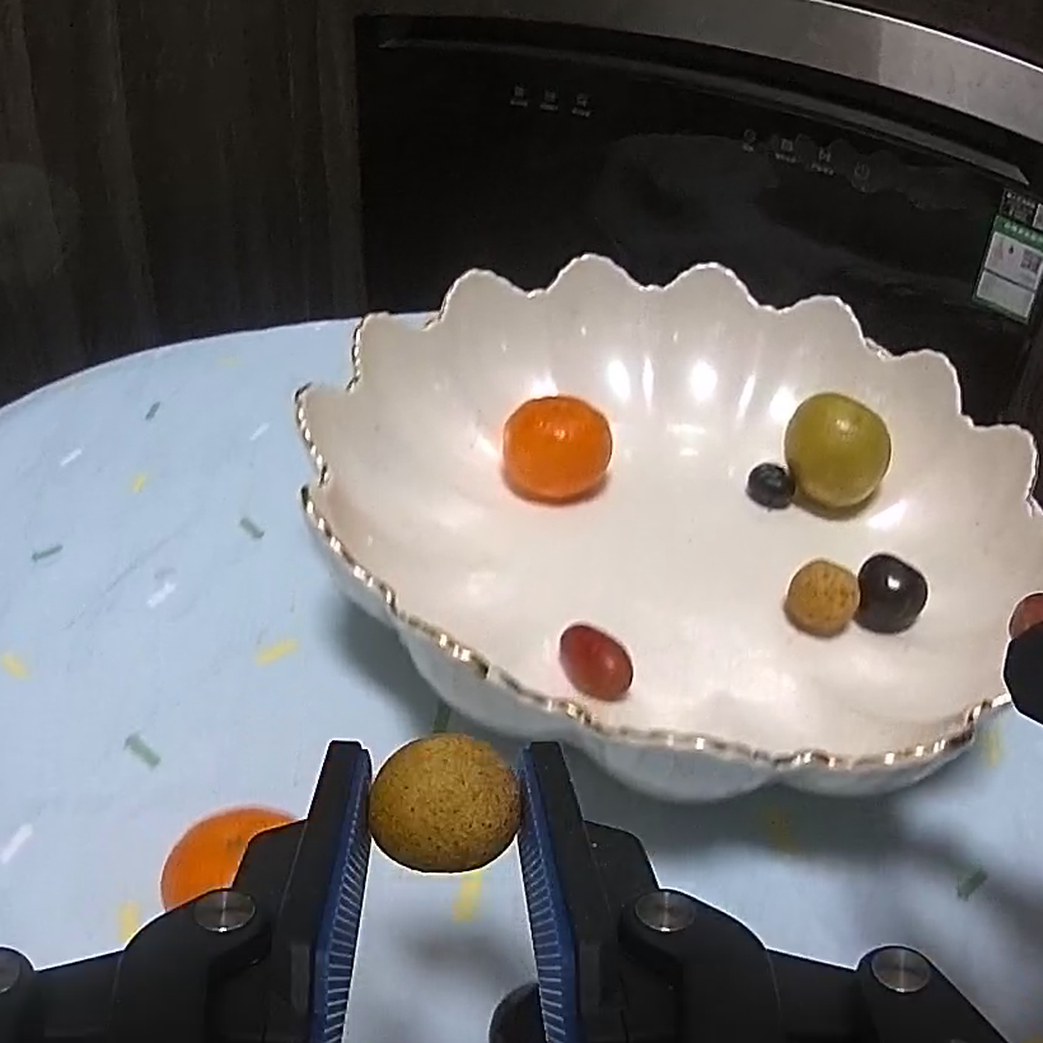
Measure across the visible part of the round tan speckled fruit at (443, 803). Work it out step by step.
Physical span ≈ 2.2 cm
Edges: (443, 732), (443, 874)
Apparent span = 874 - 732 = 142 px
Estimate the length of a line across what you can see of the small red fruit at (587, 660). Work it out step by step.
Physical span ≈ 2.6 cm
Edges: (558, 646), (631, 682)
Apparent span = sqrt((631 - 558)^2 + (682 - 646)^2) = 81 px
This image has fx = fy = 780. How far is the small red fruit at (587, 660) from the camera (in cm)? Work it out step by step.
Depth = focal length * physical span / apparent span = 780 * 2.6 / 81 = 25.0 cm
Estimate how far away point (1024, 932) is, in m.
0.17
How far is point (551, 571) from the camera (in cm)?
29.0
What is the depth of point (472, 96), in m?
0.56
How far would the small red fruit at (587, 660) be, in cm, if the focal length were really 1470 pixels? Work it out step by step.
Depth = focal length * physical span / apparent span = 1470 * 2.6 / 81 = 47.2 cm
